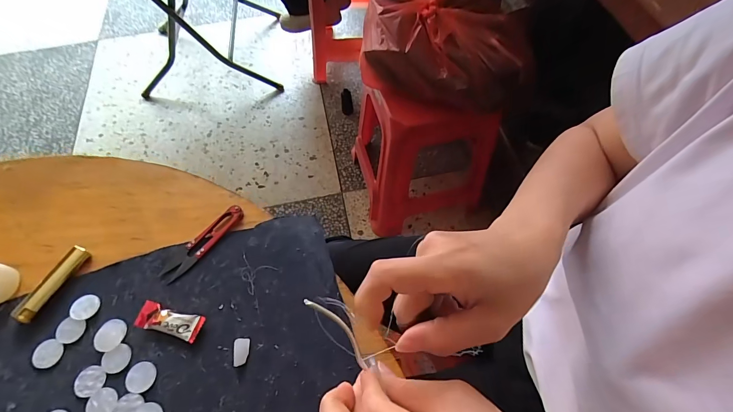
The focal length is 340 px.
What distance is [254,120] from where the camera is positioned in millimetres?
1364

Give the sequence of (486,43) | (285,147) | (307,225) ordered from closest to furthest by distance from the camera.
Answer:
(307,225), (486,43), (285,147)

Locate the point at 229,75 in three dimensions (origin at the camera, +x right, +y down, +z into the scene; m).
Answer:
(-0.589, -0.562, 1.465)

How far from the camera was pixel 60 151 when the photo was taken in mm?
1313

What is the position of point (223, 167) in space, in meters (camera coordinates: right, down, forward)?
(-0.525, -0.143, 1.246)

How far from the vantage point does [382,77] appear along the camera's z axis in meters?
0.74

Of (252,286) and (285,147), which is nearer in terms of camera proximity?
(252,286)

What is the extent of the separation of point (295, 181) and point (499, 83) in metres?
0.77

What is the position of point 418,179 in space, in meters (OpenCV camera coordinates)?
(0.188, -0.096, 1.228)

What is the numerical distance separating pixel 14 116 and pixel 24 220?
1423mm

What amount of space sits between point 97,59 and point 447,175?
1598mm

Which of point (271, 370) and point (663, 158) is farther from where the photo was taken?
point (271, 370)

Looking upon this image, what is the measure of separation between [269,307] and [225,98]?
4.265ft

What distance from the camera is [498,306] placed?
190mm

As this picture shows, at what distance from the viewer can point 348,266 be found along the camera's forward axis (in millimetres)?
528

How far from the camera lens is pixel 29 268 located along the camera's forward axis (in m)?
0.37

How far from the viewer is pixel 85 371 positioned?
1.029 ft

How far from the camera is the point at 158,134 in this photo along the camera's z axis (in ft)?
4.34

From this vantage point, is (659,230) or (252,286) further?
(252,286)

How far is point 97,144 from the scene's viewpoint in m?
1.31

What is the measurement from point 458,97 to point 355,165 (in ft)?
1.99

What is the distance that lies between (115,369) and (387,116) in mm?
658

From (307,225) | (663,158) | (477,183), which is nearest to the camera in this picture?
(663,158)
